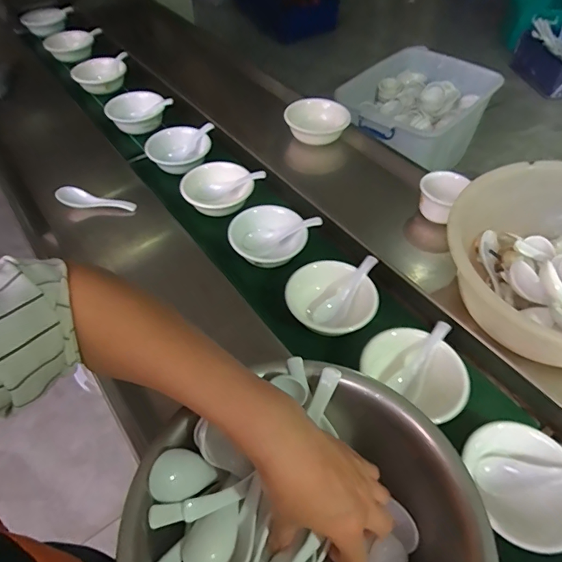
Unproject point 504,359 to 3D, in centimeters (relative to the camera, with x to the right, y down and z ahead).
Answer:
(26.7, 9.4, 51.1)

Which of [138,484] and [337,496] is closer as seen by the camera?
[337,496]

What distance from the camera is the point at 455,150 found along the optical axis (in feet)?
6.333

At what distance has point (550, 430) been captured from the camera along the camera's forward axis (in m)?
0.476

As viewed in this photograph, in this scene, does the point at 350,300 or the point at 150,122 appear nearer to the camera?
the point at 350,300

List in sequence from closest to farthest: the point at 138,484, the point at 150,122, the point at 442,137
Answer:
the point at 138,484
the point at 150,122
the point at 442,137

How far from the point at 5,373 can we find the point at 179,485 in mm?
147

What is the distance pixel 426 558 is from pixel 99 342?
30.4cm

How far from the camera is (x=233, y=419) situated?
274 millimetres

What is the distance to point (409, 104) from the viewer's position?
209.1 centimetres

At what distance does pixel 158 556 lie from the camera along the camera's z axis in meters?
0.301

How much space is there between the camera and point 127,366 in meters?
0.292

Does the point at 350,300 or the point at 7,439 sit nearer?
the point at 350,300

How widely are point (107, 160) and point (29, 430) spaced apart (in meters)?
0.890

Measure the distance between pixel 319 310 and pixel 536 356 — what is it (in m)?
0.252

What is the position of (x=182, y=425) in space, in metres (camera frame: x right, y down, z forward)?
(-0.079, 0.116, 0.342)

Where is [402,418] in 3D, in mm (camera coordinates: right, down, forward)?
(103, 117, 363)

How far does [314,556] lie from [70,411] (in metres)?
1.270

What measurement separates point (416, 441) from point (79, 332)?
10.98 inches

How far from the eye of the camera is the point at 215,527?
0.324 metres

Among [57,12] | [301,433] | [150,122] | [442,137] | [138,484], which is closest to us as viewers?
[301,433]

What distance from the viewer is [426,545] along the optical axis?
343 mm

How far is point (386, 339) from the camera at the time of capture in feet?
1.633
